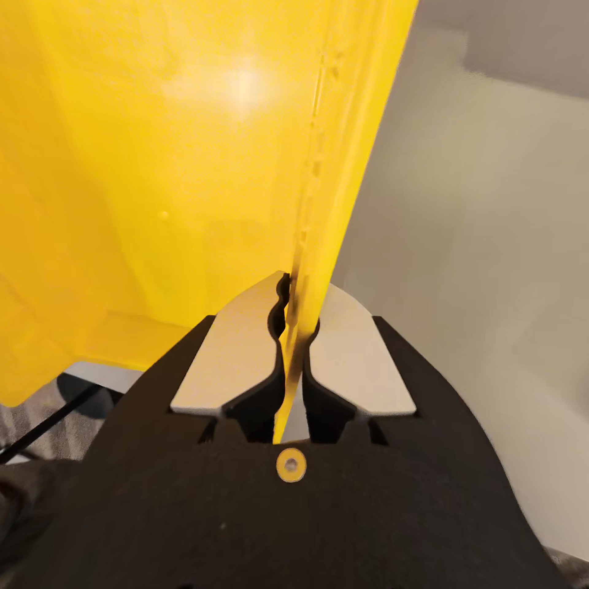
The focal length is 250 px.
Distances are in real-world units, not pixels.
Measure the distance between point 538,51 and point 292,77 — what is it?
211mm

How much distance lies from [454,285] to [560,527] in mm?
403

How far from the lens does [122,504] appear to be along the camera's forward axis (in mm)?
44

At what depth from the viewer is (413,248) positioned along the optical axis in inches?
9.81

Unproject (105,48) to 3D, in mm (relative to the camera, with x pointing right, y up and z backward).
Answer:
(-90, 118, -118)

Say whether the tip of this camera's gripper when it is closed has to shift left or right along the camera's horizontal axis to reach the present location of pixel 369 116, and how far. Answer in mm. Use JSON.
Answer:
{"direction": "right", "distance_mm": 17}

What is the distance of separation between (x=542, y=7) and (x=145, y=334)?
1.309 feet

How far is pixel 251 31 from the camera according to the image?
0.358ft

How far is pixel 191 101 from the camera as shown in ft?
0.42

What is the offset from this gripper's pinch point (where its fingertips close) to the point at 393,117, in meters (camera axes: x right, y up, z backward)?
(0.087, 0.144, -0.072)

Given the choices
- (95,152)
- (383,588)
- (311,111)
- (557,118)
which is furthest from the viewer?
(557,118)

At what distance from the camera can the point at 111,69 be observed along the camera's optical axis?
0.12 meters

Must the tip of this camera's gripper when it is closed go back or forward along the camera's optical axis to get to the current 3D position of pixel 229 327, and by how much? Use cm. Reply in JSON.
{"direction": "back", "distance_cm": 5.5}

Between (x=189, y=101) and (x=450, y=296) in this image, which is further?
(x=450, y=296)

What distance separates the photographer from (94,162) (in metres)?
0.15

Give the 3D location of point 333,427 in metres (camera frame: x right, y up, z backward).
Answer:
(0.012, -0.039, -0.073)

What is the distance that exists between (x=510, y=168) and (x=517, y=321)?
149 mm

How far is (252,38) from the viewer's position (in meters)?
0.11

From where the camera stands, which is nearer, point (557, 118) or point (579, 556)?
point (557, 118)

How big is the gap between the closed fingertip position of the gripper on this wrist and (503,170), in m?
0.22

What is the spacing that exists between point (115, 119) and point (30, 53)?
0.04 metres

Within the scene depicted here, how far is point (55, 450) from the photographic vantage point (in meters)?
1.91

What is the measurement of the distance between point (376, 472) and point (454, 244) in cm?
25.2

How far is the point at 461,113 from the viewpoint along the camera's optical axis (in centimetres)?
20.6

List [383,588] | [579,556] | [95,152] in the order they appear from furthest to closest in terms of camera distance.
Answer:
[579,556] → [95,152] → [383,588]

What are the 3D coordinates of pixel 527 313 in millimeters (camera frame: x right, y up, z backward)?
(237, -19, -251)

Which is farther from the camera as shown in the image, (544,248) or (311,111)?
(544,248)
